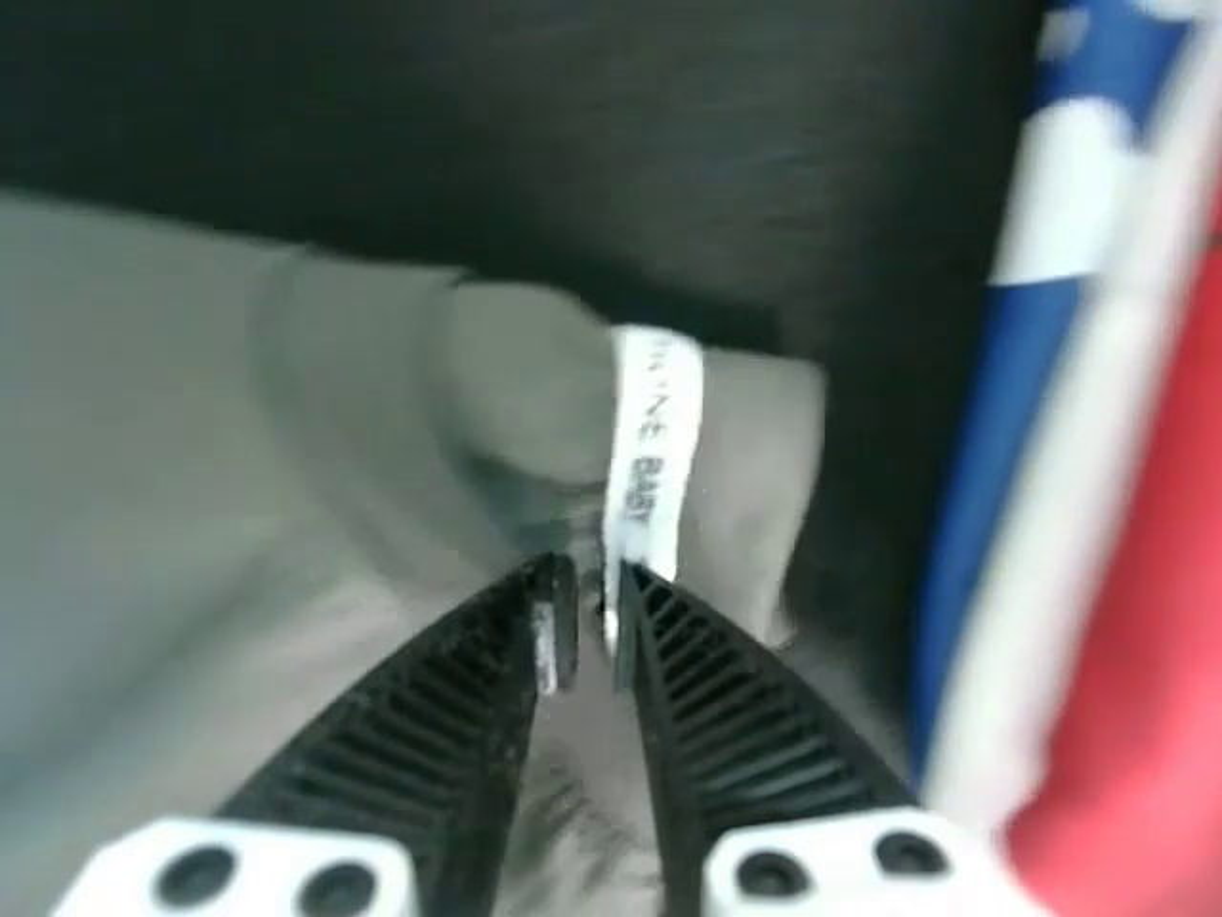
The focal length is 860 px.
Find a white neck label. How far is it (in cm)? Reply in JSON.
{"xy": [653, 449], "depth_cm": 13.0}
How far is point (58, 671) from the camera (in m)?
0.142
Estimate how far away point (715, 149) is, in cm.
12.4
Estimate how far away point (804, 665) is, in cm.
14.5
